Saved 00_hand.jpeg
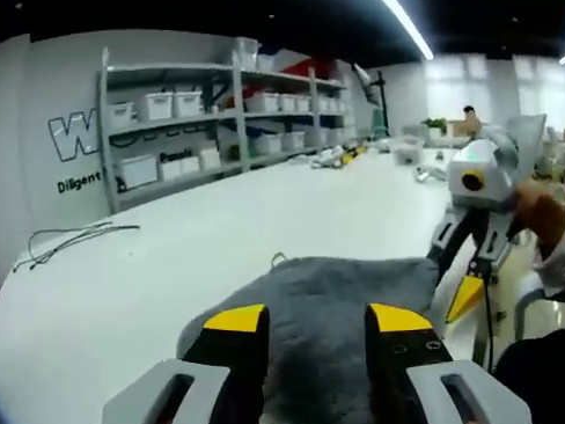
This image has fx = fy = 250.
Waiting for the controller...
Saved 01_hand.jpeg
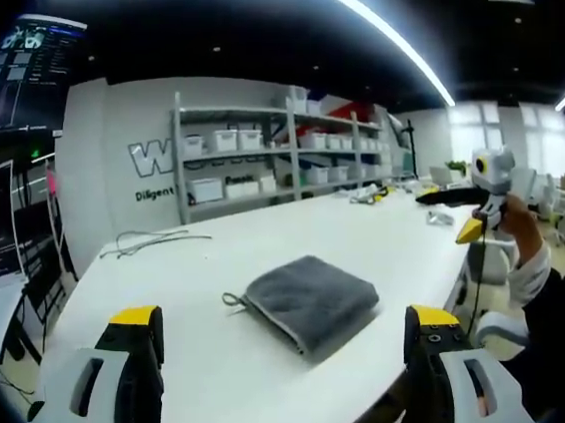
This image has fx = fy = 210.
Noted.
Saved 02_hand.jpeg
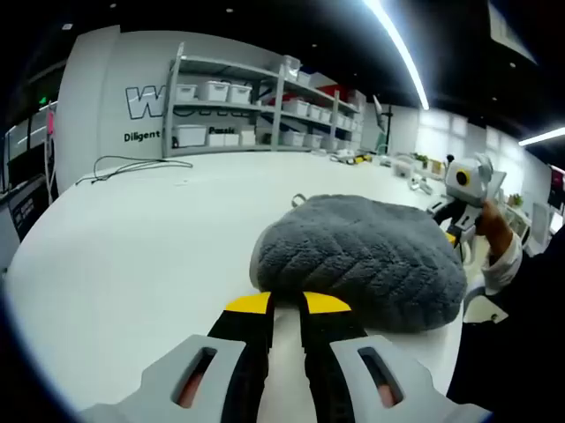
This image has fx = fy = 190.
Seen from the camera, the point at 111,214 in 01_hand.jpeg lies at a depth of 202 cm.
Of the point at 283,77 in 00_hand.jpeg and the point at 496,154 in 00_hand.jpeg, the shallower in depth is the point at 496,154 in 00_hand.jpeg.
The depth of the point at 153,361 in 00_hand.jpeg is 20 cm.
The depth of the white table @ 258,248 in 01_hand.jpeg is 69 cm.
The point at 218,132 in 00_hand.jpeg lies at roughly 305 cm from the camera.
